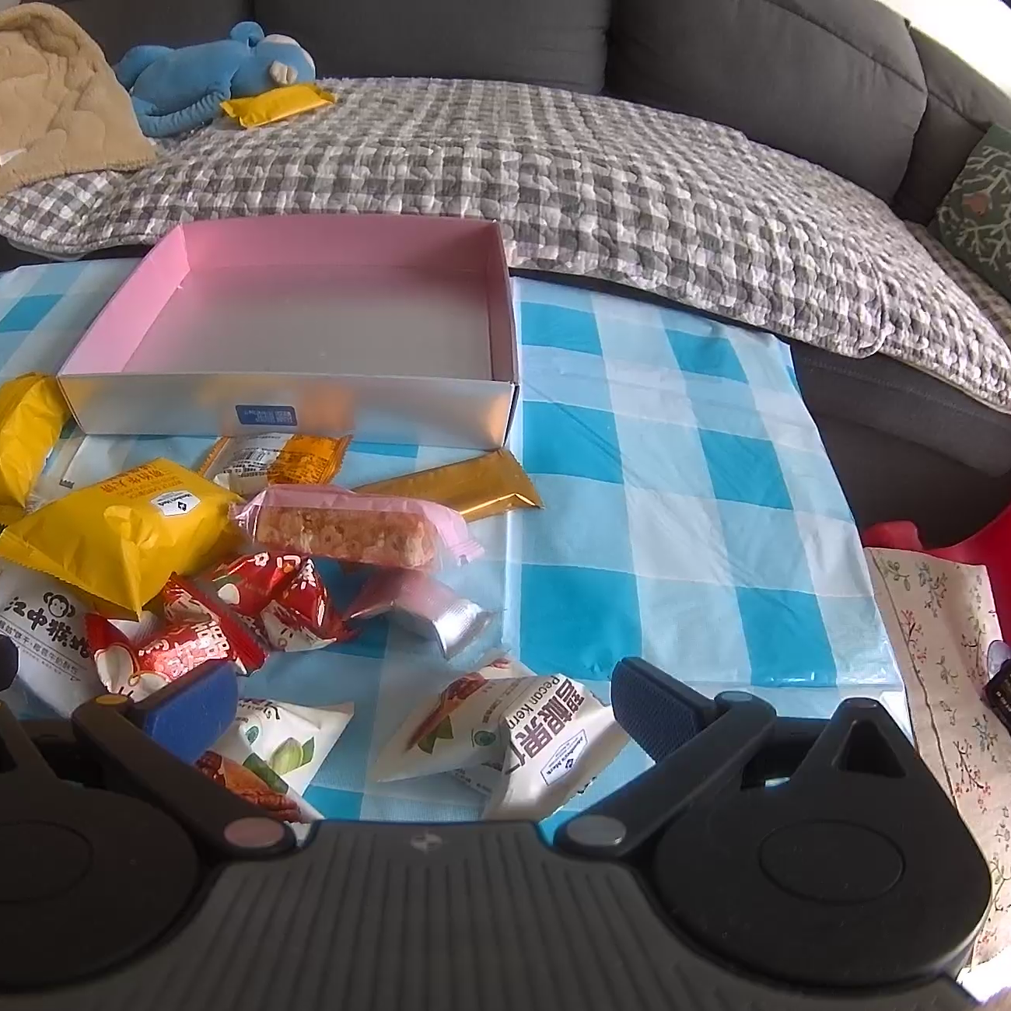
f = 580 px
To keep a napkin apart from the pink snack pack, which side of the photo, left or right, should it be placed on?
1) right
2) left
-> 1
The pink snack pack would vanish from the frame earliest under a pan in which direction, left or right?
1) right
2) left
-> 1
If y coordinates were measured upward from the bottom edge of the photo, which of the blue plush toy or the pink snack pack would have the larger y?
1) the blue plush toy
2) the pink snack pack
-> 1
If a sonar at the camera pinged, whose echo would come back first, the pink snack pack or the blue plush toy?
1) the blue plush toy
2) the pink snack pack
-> 2
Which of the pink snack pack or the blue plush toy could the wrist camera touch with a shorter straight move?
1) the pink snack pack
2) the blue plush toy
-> 1
